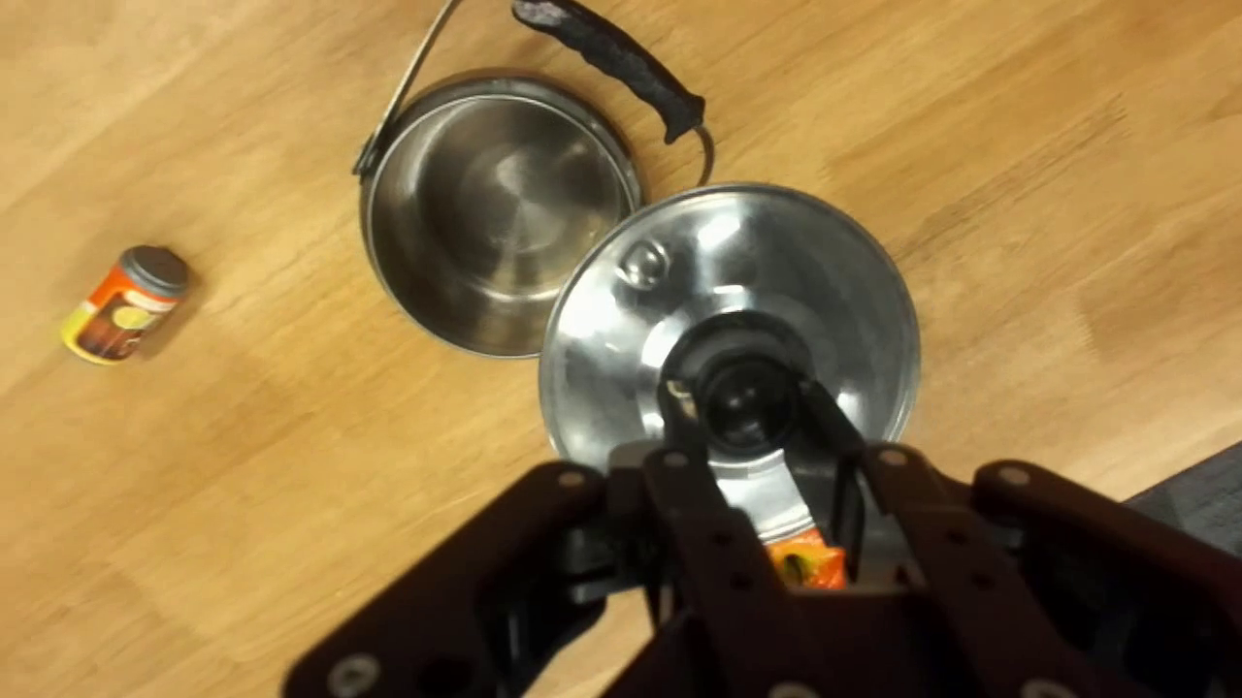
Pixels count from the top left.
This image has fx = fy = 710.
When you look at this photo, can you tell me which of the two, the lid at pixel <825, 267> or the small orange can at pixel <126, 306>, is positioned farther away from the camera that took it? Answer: The small orange can
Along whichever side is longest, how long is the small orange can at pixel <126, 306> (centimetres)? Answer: 6.1 cm
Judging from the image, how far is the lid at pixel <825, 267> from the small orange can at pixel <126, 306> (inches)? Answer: 11.8 in
